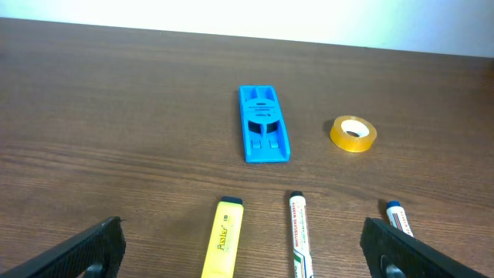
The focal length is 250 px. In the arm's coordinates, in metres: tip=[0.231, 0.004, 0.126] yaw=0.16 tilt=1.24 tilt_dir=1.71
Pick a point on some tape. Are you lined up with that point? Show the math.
Tape: pixel (354, 133)
Spot straight below the gripper: below the picture
Gap right in the picture ≈ 0.156 m
Gap up in the picture ≈ 0.205 m
Picture right, in the arm's axes = (cos(yaw), sin(yaw)) = (cos(0.16), sin(0.16)) = (0.987, 0.159)
Picture up, in the arm's axes = (-sin(yaw), cos(yaw)) = (-0.159, 0.987)
Move = gap right × picture right + gap up × picture up = 0.156 × (0.987, 0.159) + 0.205 × (-0.159, 0.987) = (0.121, 0.227) m
Target = tip + move = (0.231, 0.004) + (0.121, 0.227) = (0.352, 0.231) m
Length of the move = √(0.121² + 0.227²) = 0.257 m
Lined up (within 0.02 m)? 0.257 ≥ 0.02, so no
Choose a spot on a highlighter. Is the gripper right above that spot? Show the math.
Highlighter: pixel (222, 246)
Spot straight below the gripper: below the picture
Gap right in the picture ≈ -0.012 m
Gap up in the picture ≈ 0.047 m
Picture right, in the arm's axes = (cos(yaw), sin(yaw)) = (cos(0.16), sin(0.16)) = (0.987, 0.159)
Picture up, in the arm's axes = (-sin(yaw), cos(yaw)) = (-0.159, 0.987)
Move = gap right × picture right + gap up × picture up = -0.012 × (0.987, 0.159) + 0.047 × (-0.159, 0.987) = (-0.019, 0.044) m
Target = tip + move = (0.231, 0.004) + (-0.019, 0.044) = (0.212, 0.048) m
Length of the move = √((-0.019)² + 0.044²) = 0.048 m
Lined up (within 0.02 m)? 0.048 ≥ 0.02, so no
